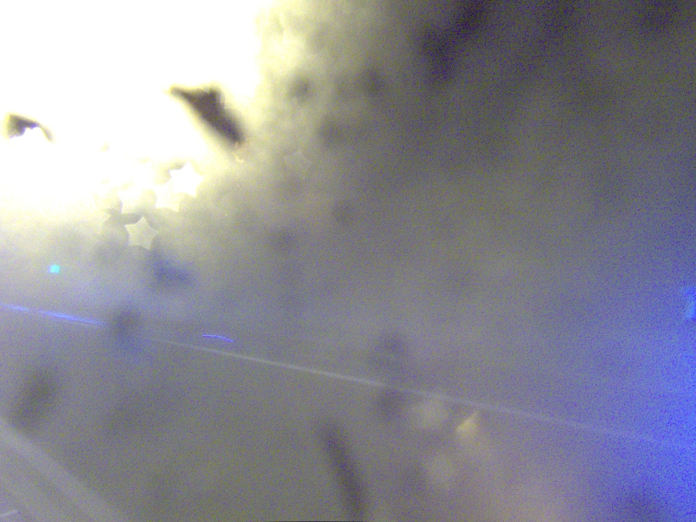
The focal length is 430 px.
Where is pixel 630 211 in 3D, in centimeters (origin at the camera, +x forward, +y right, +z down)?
(537, 333, -57)

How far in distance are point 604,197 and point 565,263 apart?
0.89 metres

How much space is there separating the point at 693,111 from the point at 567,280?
2.19 m

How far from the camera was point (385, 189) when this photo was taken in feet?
24.2

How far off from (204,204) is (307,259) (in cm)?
365

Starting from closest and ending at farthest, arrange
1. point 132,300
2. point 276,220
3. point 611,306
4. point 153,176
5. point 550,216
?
point 611,306 → point 550,216 → point 276,220 → point 153,176 → point 132,300

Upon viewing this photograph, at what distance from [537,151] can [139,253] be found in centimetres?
1110

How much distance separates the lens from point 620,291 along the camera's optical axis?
5.41m

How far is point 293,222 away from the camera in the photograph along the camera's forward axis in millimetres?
8666

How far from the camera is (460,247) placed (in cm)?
663

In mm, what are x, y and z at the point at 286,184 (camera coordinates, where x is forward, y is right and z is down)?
(8653, -1254, -1502)

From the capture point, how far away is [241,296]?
9530 millimetres

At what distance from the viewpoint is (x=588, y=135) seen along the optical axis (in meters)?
5.53

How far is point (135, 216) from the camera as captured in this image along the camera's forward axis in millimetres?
12626

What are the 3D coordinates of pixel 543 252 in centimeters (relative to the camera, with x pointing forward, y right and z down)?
(596, 259, -11)

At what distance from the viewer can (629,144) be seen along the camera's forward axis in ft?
17.6

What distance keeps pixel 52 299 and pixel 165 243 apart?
8442 mm

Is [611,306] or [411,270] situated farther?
[411,270]

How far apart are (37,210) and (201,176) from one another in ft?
38.8

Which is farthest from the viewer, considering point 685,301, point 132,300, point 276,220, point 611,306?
point 132,300

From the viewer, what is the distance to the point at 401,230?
7160 millimetres

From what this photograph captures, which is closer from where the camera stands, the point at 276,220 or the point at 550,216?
the point at 550,216

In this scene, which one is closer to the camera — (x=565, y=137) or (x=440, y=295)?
(x=565, y=137)
